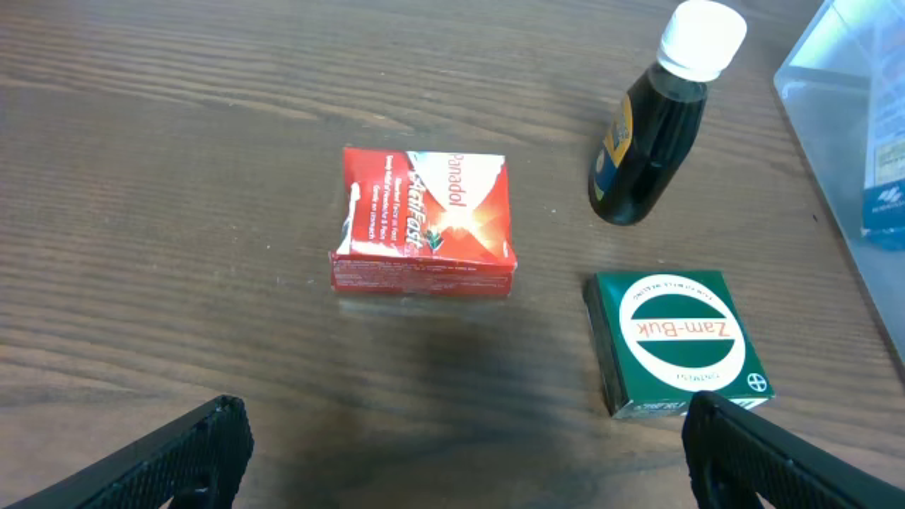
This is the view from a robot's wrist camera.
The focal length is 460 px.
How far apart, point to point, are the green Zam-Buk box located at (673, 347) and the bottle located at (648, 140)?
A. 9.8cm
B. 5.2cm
A

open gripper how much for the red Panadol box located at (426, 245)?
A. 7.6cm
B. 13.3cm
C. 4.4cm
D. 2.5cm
A

